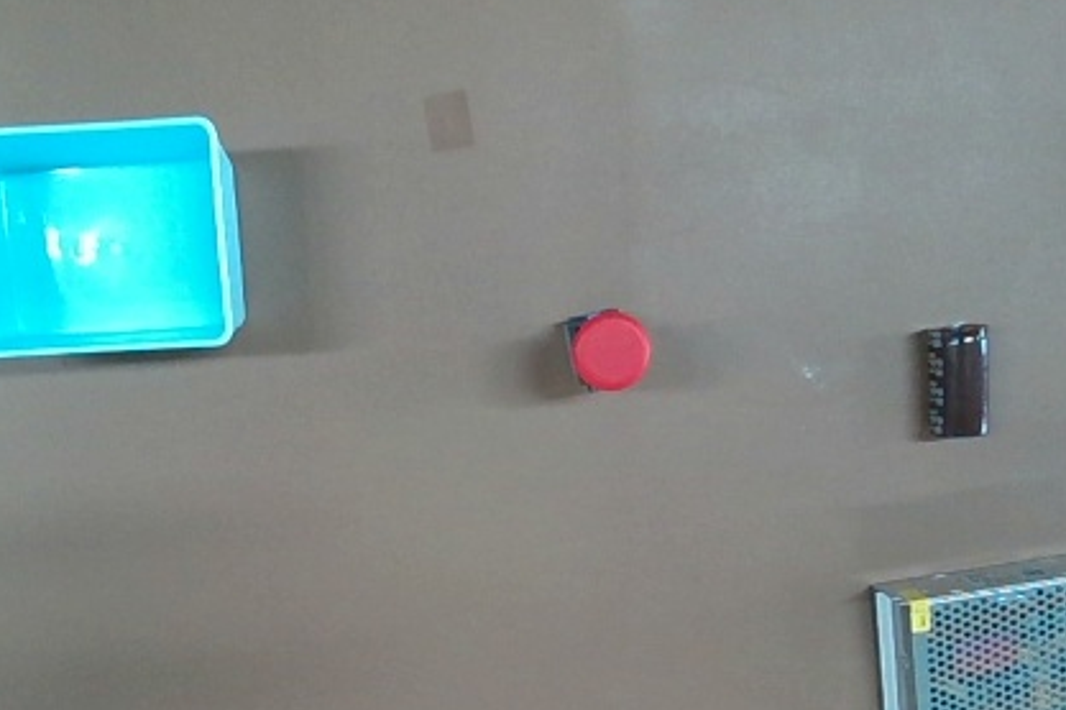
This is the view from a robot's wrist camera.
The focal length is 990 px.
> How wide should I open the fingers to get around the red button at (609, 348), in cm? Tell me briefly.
The red button at (609, 348) measures 3.9 centimeters across.
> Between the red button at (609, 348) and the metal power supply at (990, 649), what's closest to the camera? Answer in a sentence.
From the camera's viewpoint, the closer of the red button at (609, 348) and the metal power supply at (990, 649) is the red button.
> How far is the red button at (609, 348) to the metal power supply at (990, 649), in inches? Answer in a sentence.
The segment joining the red button at (609, 348) and the metal power supply at (990, 649) has a length of 11.4 inches.
